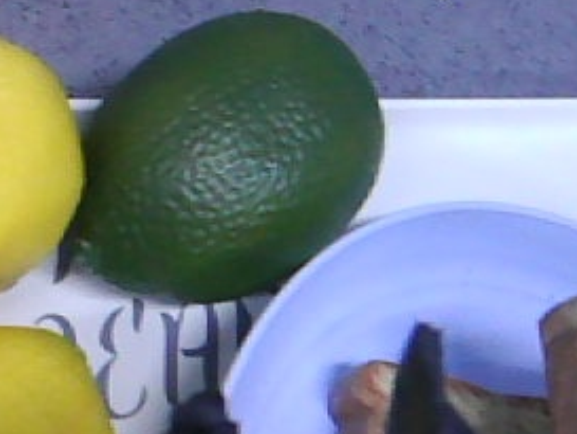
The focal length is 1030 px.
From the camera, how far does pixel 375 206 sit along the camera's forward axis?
0.33 m

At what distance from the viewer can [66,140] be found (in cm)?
22.0

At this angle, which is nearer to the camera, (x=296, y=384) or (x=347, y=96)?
(x=347, y=96)

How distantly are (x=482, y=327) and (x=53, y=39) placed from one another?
153mm

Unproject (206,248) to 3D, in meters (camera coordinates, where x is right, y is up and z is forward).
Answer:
(-0.019, -0.007, 0.239)

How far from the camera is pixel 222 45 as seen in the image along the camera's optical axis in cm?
24.6

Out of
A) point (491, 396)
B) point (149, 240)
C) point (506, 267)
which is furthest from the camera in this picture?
point (506, 267)

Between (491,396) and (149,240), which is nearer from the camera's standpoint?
(149,240)

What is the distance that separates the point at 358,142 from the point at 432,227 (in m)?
0.05

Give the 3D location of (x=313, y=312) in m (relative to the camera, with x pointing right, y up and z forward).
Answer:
(0.007, -0.025, 0.276)

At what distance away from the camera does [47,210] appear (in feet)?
0.71

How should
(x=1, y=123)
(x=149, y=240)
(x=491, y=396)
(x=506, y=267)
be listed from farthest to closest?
(x=506, y=267) → (x=491, y=396) → (x=149, y=240) → (x=1, y=123)

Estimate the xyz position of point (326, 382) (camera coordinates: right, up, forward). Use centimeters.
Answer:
(1.0, -4.5, 28.3)

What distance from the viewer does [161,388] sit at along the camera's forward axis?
0.860 ft

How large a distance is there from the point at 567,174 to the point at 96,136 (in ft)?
0.67

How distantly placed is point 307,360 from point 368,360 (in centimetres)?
1.9

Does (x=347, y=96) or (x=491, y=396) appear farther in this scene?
(x=491, y=396)

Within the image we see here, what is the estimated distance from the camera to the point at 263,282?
0.838ft

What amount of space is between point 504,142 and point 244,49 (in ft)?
0.51

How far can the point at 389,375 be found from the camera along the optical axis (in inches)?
10.34

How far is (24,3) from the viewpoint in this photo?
306 mm

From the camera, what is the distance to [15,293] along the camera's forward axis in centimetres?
25.6

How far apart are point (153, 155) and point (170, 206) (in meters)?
0.01
